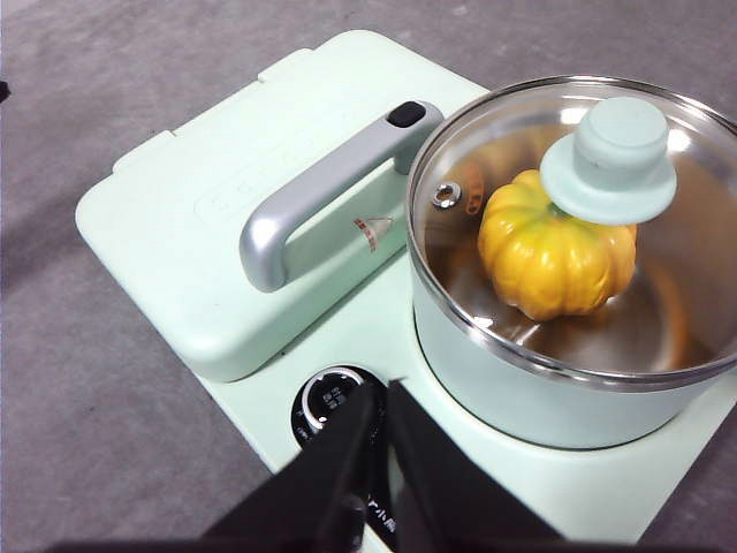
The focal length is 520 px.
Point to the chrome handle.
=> (324, 190)
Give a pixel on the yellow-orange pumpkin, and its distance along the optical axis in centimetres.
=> (547, 259), 25 cm
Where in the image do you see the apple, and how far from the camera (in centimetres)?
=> The camera can't see the apple from here.
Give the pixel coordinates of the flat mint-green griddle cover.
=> (232, 186)
